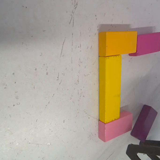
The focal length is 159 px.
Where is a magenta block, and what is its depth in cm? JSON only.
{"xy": [148, 41], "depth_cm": 24.6}
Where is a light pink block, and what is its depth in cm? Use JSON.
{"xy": [114, 128], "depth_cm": 24.4}
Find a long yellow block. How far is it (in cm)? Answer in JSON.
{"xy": [109, 88], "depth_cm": 22.3}
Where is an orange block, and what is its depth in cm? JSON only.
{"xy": [116, 42], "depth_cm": 21.2}
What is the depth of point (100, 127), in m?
0.243
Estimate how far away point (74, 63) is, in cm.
20.3
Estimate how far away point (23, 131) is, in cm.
18.6
